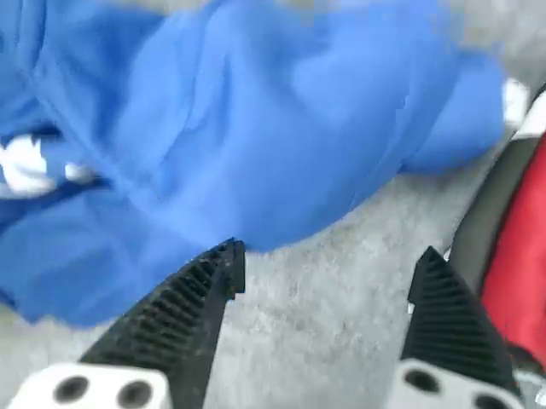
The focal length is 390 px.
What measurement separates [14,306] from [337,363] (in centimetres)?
19.6

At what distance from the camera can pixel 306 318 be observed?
230 millimetres

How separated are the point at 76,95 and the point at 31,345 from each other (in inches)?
6.37

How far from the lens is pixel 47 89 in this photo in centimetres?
17.5

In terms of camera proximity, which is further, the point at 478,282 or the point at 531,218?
the point at 478,282

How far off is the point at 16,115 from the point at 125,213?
0.224ft

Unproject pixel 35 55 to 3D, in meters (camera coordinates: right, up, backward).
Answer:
(-0.102, 0.063, -0.170)

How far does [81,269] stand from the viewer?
0.217 metres

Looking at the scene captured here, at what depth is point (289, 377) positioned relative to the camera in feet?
0.804

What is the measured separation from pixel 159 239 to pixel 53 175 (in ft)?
0.198

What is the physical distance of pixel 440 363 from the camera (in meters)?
0.083

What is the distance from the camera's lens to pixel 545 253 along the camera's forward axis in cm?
13.8

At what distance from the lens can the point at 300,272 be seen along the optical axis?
0.219 meters

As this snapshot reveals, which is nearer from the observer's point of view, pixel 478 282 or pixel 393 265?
pixel 478 282

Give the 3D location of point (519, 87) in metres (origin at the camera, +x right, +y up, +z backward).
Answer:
(0.118, 0.053, -0.183)

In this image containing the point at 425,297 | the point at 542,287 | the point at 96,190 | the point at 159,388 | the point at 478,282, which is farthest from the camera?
the point at 96,190

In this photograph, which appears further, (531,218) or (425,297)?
(531,218)

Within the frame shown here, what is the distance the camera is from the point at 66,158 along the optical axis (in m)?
0.188

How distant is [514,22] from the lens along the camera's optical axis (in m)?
0.174

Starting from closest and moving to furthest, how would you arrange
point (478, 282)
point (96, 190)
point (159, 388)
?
point (159, 388), point (478, 282), point (96, 190)

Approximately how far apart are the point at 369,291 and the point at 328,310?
26 millimetres

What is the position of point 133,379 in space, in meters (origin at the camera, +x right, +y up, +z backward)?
(-0.025, -0.034, -0.073)

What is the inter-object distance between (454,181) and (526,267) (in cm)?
7.0
